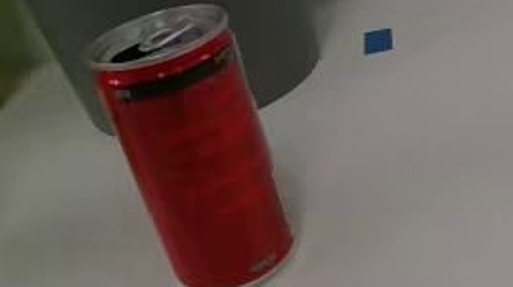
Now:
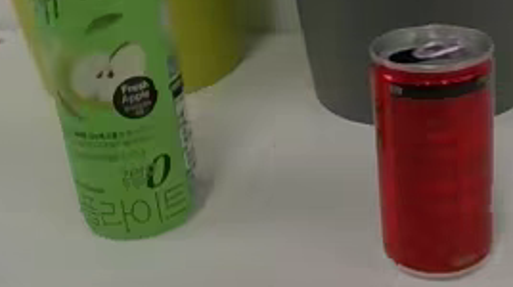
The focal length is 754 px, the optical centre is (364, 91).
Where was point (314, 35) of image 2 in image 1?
[63, 56]
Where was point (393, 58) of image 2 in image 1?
[116, 59]
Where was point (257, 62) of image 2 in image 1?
[21, 102]
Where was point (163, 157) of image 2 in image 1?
out of view
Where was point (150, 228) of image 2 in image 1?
out of view
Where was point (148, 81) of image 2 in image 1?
out of view
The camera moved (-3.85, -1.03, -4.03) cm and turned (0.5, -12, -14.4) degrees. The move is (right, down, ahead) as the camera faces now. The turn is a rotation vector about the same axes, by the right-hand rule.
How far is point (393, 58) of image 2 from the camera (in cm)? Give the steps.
In image 1: (116, 59)
Lens distortion: small
With the camera's turn undone = (116, 59) rotated by (-0.5, 12, 14.4) degrees = (295, 28)
Shift in x = 295 - 393 = -98 px
Pixels from centre = 295 - 364 = -69 px
Depth = (focal length * move right - pixels from centre * move ahead) / shift = (754 * (-3.85) - (-69) * (-4.03)) / (-98) = (-2902.9 - 278.07) / (-98) = -3180.97 / (-98) = 32.5 cm
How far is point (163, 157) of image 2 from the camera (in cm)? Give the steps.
In image 1: out of view, so can't triangulate
Estimated depth ~ 37.8 cm
